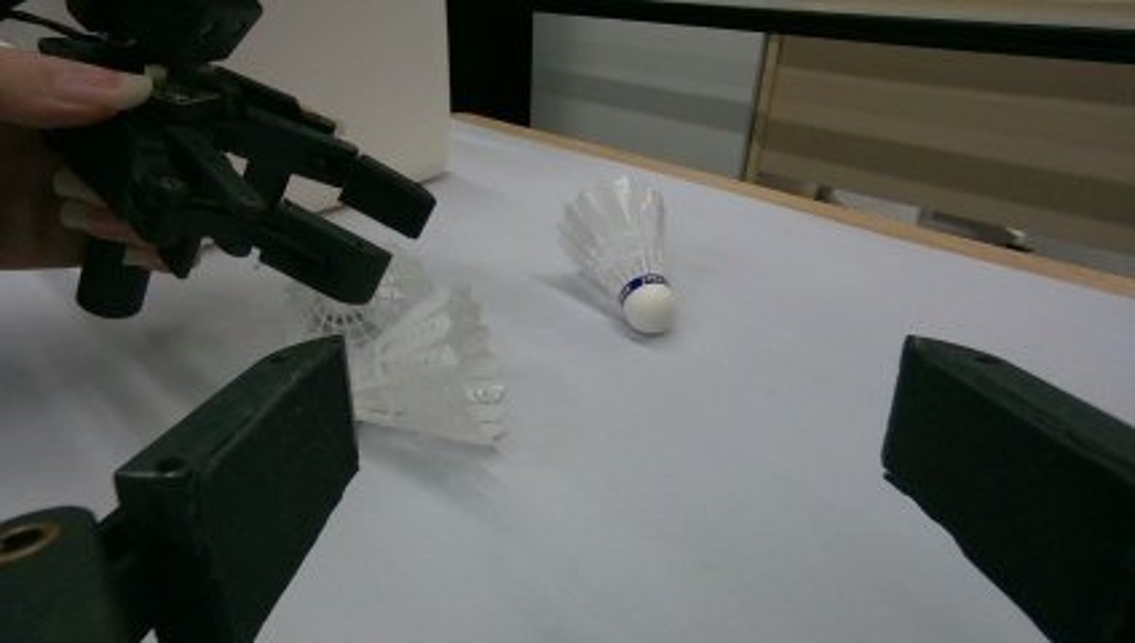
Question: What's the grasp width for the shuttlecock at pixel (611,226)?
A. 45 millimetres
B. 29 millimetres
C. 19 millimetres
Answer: A

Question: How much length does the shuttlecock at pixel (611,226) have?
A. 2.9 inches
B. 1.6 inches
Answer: A

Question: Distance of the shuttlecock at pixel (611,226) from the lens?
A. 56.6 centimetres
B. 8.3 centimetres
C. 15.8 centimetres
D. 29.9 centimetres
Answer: D

